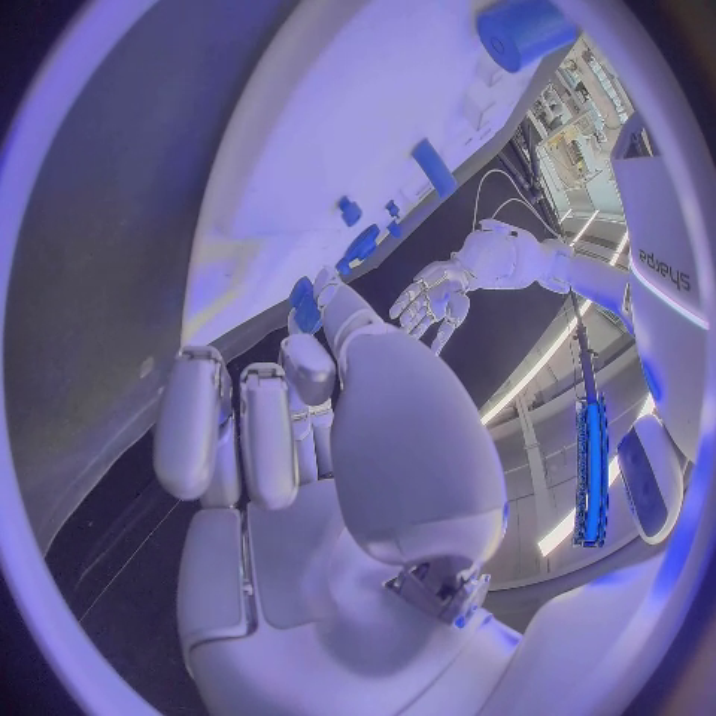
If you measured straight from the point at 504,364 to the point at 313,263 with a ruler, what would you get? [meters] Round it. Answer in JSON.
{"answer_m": 1.57}

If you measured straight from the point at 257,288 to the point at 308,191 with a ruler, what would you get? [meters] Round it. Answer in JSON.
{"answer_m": 0.10}

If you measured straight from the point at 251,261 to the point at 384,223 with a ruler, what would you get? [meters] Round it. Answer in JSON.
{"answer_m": 0.24}

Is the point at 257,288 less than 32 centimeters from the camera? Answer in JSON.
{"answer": true}

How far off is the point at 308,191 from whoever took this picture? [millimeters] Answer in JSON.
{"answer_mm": 84}

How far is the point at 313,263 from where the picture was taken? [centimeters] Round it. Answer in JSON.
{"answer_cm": 22}

